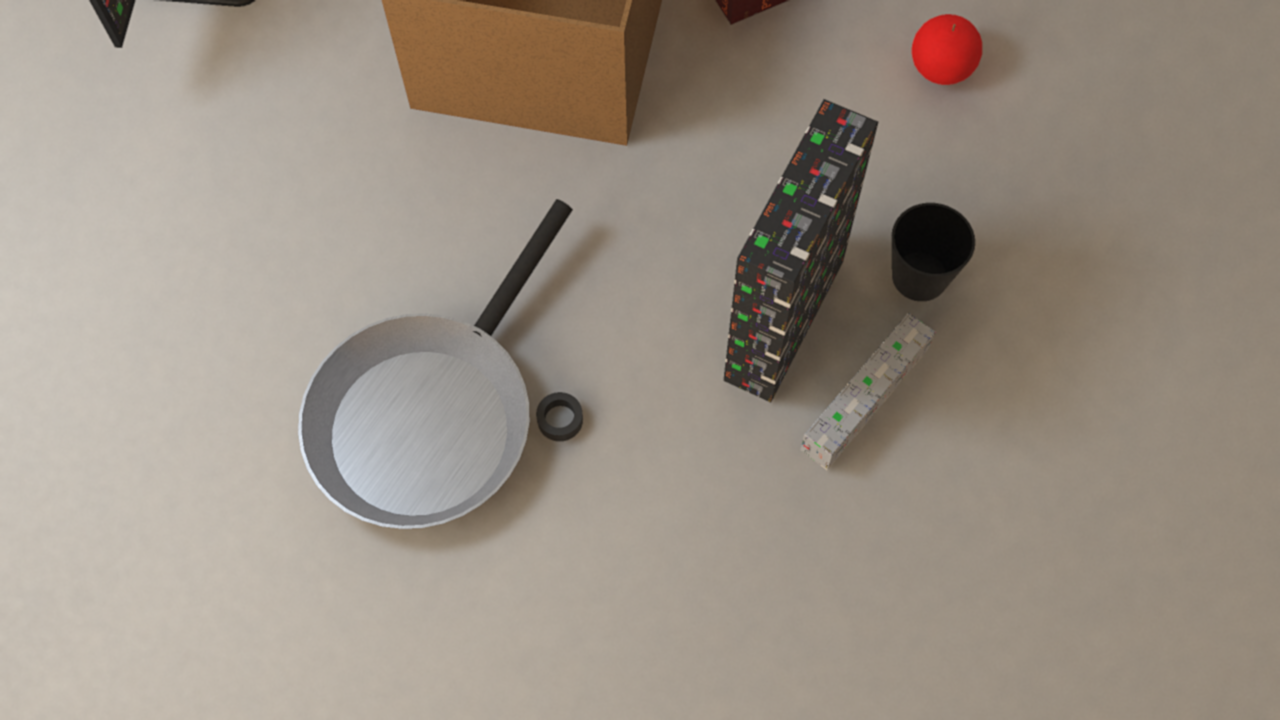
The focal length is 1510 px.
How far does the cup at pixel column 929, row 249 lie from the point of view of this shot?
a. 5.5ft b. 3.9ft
a
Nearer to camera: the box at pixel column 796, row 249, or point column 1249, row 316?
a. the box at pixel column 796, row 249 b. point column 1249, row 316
a
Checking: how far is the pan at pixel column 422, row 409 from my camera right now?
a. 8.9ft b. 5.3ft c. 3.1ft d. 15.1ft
b
